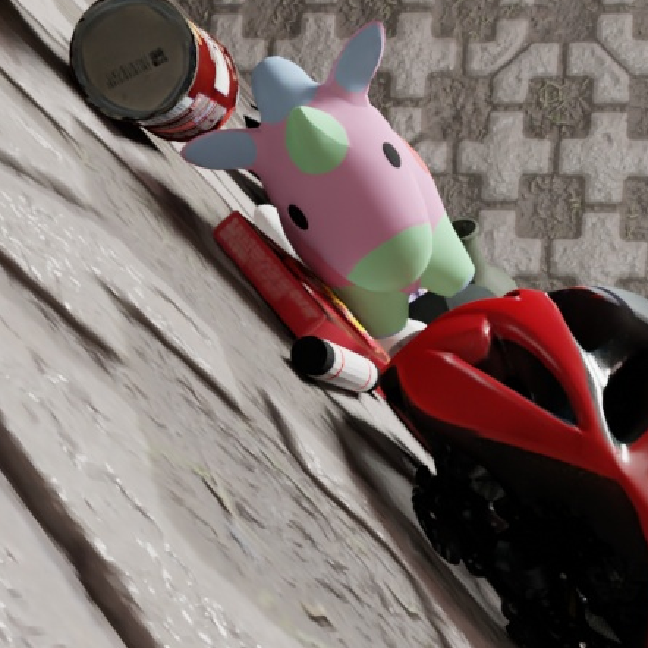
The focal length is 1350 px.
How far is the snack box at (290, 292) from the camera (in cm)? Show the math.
Edges: (215, 225), (369, 392)
True size across the view ~ 13.1 cm
Size in the image = sqrt((369 - 215)**2 + (392 - 225)**2) = 227 px
Depth = focal length * true size / size in the image = 1350 * 13.1 / 227 = 77.9 cm
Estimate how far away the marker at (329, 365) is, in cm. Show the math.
Edges: (289, 351), (378, 381)
True size across the view ~ 4.9 cm
Size in the image = sqrt((378 - 289)**2 + (381 - 351)**2) = 94 px
Depth = focal length * true size / size in the image = 1350 * 4.9 / 94 = 70.4 cm
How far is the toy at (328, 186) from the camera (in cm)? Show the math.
Edges: (254, 68), (476, 276)
True size across the view ~ 17.3 cm
Size in the image = sqrt((476 - 254)**2 + (276 - 68)**2) = 304 px
Depth = focal length * true size / size in the image = 1350 * 17.3 / 304 = 76.8 cm
